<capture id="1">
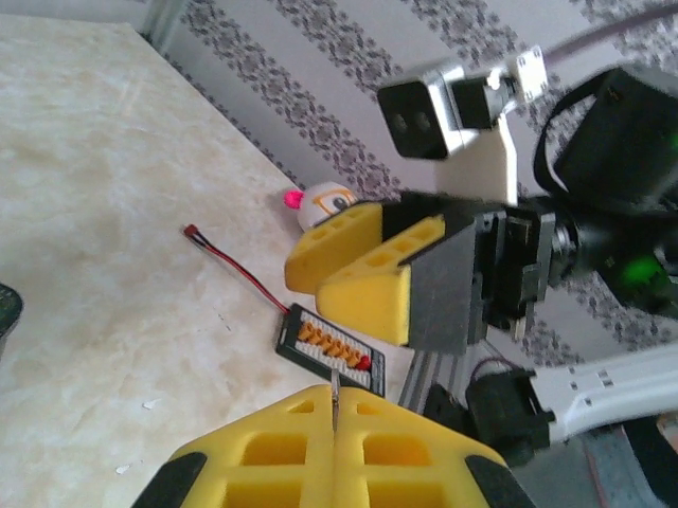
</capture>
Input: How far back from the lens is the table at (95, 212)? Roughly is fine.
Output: 17 in.
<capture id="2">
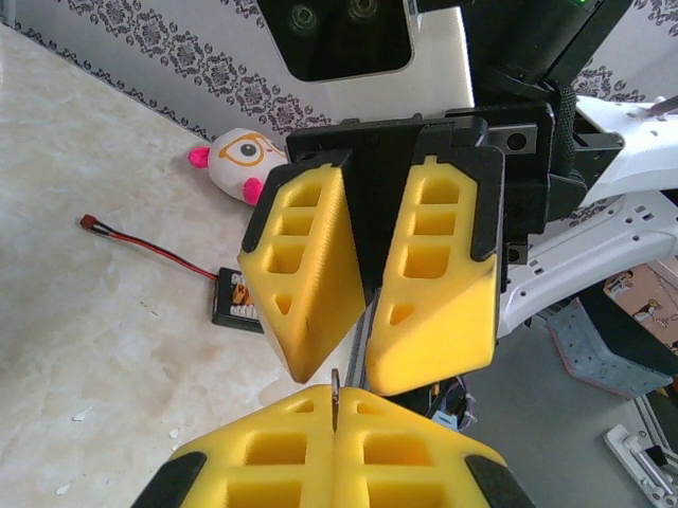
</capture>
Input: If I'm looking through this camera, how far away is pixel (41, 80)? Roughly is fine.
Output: 22 in.
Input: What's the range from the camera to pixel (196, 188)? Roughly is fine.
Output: 22 in.
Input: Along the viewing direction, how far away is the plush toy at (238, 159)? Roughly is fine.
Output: 21 in.
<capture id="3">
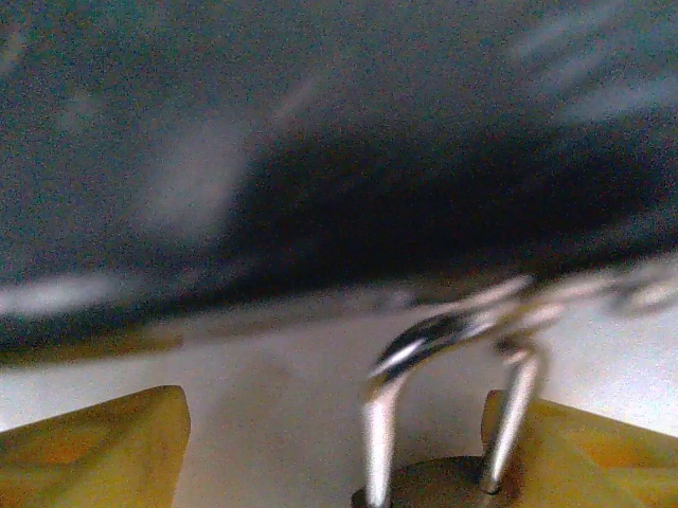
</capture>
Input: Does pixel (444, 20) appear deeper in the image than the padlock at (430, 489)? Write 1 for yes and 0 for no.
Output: 1
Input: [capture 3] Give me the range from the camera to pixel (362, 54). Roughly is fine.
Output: 5 in.
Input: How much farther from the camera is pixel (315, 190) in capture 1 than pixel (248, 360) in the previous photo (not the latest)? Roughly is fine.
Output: 7 in.
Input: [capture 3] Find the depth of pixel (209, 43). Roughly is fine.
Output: 5 in.
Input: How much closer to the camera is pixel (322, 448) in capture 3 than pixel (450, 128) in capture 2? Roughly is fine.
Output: 1 in.
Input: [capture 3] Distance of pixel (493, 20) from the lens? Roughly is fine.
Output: 5 in.
